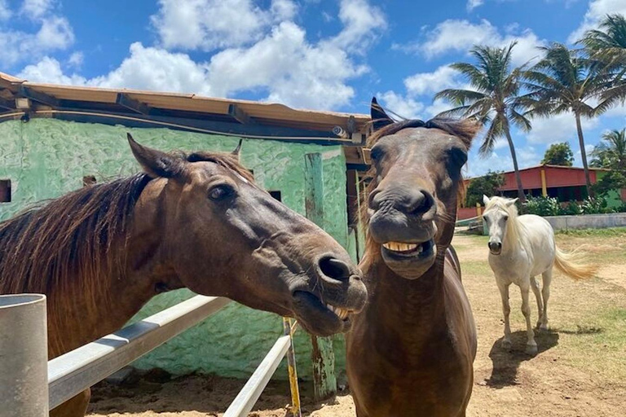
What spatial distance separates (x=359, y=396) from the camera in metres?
2.47

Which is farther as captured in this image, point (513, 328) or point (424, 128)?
point (513, 328)

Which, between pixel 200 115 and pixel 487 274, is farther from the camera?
pixel 487 274

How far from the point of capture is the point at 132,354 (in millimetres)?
1124

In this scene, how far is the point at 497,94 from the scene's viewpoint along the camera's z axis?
27734 millimetres

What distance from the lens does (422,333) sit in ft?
7.23

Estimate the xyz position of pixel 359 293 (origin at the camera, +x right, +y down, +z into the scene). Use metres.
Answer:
(0.14, 0.26, 1.27)

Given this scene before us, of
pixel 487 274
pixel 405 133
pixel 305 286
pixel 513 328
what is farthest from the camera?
pixel 487 274

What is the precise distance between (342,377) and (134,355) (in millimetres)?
4184

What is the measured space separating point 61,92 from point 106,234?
4.11 meters

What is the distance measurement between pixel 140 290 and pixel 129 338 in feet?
1.76

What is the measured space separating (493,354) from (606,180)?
23.8 m

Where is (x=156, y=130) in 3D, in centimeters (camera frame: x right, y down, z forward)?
(-199, -99, 522)

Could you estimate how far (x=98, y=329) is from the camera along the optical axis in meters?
1.60

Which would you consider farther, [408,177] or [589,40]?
[589,40]

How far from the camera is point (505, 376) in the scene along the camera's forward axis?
5027 millimetres

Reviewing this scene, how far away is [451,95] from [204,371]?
28473 millimetres

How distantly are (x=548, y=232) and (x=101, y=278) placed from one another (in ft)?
25.6

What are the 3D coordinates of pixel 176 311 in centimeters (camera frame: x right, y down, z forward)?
(-51, 38, 154)

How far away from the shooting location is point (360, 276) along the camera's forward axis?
1.35 metres

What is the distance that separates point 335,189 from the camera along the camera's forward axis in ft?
16.8

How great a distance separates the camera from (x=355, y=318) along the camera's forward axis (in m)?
2.63

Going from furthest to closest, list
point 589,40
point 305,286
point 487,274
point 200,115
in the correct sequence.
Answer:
point 589,40
point 487,274
point 200,115
point 305,286
